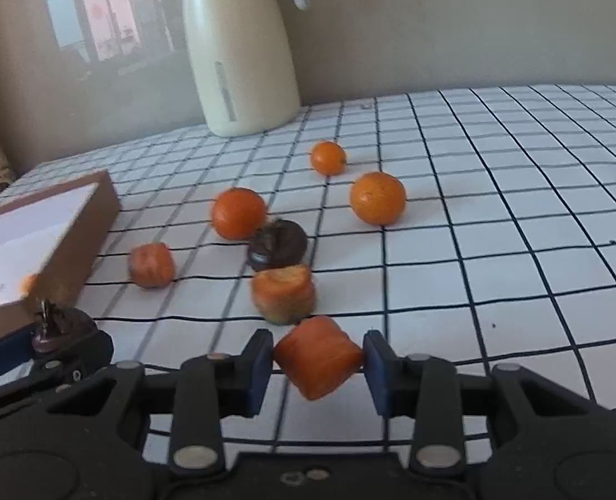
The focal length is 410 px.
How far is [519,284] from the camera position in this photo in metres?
0.21

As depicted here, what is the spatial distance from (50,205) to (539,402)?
46.3cm

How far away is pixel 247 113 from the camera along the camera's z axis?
0.49 m

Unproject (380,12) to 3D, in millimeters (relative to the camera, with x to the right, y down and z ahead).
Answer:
(100, -334, 505)

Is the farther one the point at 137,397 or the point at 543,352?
the point at 543,352

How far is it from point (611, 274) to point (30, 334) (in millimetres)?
330

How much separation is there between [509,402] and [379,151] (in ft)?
1.15

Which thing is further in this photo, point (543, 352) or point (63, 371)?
point (543, 352)

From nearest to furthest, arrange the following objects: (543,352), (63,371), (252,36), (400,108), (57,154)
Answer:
(63,371) < (543,352) < (252,36) < (400,108) < (57,154)

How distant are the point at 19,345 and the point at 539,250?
12.04 inches

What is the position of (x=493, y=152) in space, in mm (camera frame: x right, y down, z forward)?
(173, -90, 351)

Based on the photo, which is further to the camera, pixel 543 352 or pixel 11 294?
pixel 11 294

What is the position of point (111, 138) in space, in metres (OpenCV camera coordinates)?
(-0.355, -0.199, 0.667)

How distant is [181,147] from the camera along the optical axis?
53.4 centimetres

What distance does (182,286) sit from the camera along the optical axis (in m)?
0.27

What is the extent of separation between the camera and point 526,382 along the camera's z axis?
0.261ft

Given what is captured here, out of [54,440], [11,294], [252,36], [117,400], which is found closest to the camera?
[54,440]

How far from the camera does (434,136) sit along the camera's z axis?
1.336 ft

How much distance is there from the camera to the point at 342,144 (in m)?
0.43

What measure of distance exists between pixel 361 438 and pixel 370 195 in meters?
0.16

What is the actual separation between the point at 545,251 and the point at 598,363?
0.299 feet

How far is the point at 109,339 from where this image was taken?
0.20 metres

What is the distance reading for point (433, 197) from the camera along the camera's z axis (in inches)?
12.00
